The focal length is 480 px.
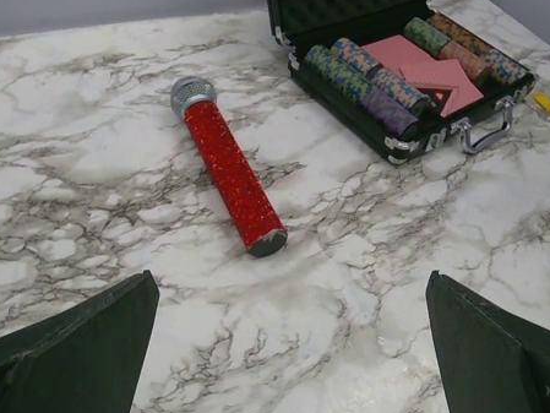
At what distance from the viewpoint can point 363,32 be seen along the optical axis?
0.68 m

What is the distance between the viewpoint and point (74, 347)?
0.10 meters

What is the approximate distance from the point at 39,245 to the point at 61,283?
0.153ft

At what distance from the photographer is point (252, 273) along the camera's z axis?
43.5cm

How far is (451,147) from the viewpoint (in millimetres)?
585

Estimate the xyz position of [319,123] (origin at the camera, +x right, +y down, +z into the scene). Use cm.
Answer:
(5.4, -10.1, 58.7)

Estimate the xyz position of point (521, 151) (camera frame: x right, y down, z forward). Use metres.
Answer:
(0.317, -0.071, 0.597)

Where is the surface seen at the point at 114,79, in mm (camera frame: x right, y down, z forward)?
(-192, -153, 596)

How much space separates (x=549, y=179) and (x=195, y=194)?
42.6cm

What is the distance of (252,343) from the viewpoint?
0.39m

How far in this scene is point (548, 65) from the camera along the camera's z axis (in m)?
0.75

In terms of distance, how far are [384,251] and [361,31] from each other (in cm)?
35.9

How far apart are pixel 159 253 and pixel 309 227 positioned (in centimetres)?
14.5

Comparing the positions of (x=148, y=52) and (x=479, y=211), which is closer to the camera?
(x=479, y=211)

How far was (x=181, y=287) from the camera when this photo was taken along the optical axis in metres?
0.42

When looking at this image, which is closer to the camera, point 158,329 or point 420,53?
point 158,329

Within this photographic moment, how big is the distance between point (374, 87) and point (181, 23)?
304 millimetres

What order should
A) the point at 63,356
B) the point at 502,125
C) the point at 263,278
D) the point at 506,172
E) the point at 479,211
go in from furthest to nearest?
the point at 502,125
the point at 506,172
the point at 479,211
the point at 263,278
the point at 63,356

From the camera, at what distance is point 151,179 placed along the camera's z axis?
49.6cm

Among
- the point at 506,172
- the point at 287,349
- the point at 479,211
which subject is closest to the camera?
the point at 287,349

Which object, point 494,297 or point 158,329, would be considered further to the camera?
point 494,297

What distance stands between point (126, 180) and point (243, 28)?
1.092ft

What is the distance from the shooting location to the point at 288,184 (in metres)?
0.51
